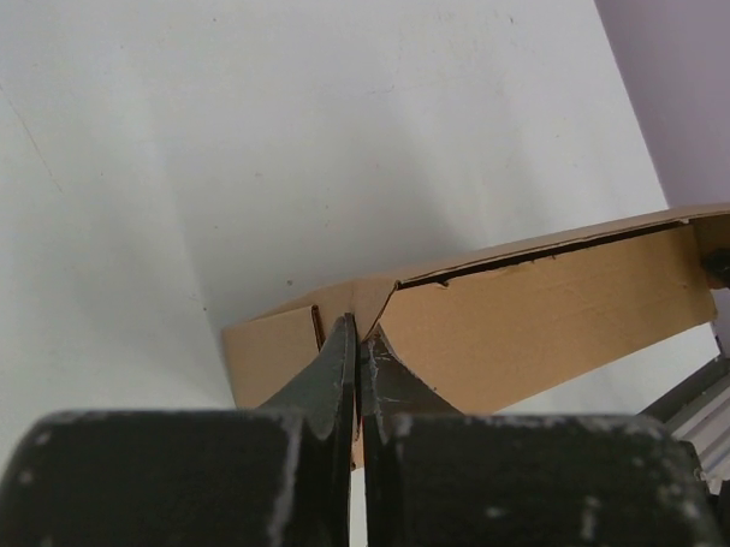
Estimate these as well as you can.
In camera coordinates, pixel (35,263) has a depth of 28.9 centimetres.
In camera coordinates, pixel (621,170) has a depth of 57.8 centimetres.
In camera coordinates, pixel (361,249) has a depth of 39.4 centimetres.
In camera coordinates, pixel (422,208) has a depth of 43.1 centimetres.
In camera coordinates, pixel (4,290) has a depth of 27.9 centimetres.
